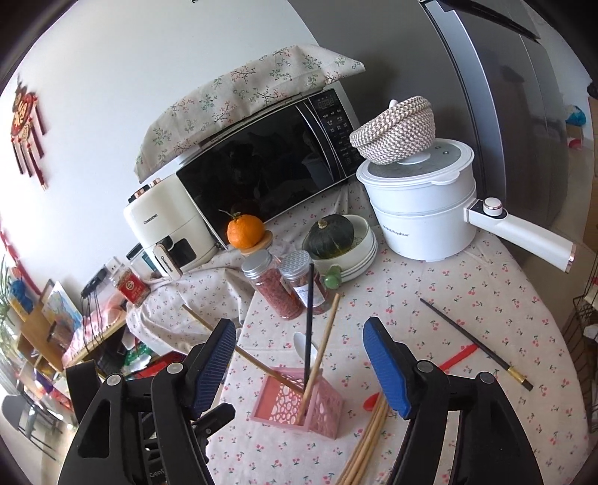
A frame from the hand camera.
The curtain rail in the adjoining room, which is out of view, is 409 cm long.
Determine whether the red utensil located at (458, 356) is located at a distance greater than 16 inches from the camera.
No
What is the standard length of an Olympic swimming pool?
50 metres
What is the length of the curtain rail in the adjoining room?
The curtain rail is 409 cm long.
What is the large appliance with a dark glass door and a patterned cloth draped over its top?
It is a microwave oven.
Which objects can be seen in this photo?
The photo shows a microwave oven, a white electric pot, a refrigerator, two jars, chopsticks, a small basket, a bowl, a patterned tablecloth and two black gripper jaws.
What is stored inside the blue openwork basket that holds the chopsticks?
The openwork basket is pink rather than blue, and it holds chopsticks.
